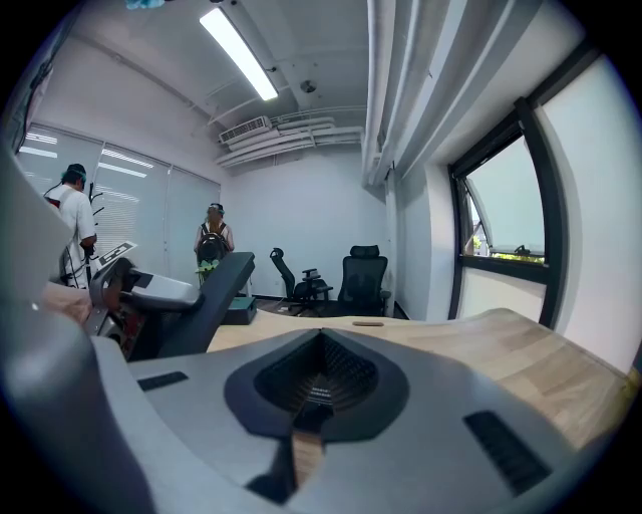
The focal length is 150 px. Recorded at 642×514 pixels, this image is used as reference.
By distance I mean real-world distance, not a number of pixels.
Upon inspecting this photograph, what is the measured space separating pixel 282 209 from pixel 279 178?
1.966 feet

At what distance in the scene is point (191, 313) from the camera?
0.377ft

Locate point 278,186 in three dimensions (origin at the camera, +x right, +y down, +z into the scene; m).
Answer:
(-0.753, -1.223, 2.507)

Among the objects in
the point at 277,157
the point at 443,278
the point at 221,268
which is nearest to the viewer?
the point at 221,268

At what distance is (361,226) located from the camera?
226.7 centimetres

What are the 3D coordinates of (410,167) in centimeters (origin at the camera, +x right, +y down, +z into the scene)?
(102.8, -100.3, 143.9)

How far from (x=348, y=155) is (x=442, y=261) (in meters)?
2.16

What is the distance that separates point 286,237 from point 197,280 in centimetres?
173.5

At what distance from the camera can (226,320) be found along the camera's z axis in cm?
49.1

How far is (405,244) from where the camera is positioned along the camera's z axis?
1822mm

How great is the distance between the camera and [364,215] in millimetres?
2253

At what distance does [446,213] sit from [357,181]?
1.51 metres

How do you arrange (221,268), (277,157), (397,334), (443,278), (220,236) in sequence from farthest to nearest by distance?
1. (277,157)
2. (220,236)
3. (443,278)
4. (397,334)
5. (221,268)

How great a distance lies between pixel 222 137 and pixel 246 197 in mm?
1164

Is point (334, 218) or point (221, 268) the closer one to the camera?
point (221, 268)

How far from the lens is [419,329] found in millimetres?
431

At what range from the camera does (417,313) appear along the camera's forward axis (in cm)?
135.9

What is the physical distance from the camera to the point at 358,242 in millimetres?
2287

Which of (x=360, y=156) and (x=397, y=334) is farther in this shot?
(x=360, y=156)

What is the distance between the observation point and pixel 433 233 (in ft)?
3.68

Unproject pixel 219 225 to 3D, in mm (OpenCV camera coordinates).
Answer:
(-1102, -321, 1451)

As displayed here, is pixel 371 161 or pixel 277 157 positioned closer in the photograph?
pixel 371 161

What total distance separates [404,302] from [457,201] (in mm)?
1352
